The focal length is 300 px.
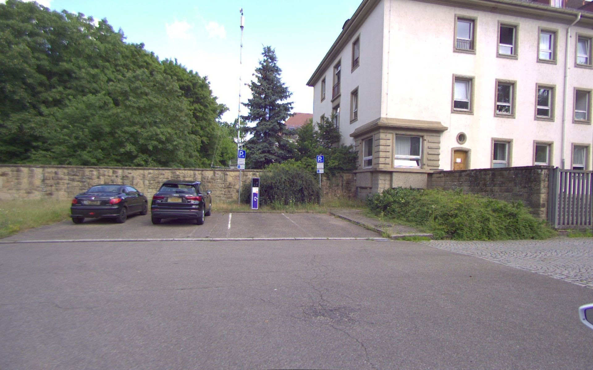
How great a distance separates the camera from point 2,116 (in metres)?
28.7

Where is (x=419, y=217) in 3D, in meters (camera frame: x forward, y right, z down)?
(11.70, 4.66, 1.13)

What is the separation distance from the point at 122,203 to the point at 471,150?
18.8 metres

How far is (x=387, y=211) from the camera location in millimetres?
13580

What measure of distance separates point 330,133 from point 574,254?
1698cm

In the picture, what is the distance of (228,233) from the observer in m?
9.26

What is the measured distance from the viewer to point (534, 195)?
1156 cm

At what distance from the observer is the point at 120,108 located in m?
29.5

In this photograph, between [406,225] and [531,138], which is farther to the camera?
[531,138]

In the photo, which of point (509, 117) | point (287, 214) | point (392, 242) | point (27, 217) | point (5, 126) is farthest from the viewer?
point (5, 126)

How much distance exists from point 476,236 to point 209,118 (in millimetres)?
43463

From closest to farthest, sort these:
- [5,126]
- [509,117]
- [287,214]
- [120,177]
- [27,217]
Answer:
[27,217] → [287,214] → [120,177] → [509,117] → [5,126]

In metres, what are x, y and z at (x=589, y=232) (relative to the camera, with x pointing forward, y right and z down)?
(11.29, 10.80, 1.63)

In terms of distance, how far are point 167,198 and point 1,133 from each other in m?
29.9

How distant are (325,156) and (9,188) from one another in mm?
18175

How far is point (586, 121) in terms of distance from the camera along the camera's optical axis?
20213 millimetres

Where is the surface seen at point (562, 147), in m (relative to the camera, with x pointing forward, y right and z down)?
(19.89, 17.27, -2.47)

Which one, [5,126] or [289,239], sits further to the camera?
[5,126]

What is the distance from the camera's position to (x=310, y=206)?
16699 mm

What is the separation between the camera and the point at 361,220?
1223 cm

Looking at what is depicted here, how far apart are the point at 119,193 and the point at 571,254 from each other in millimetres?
13705

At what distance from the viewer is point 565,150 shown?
20.0 metres

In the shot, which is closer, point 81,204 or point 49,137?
point 81,204
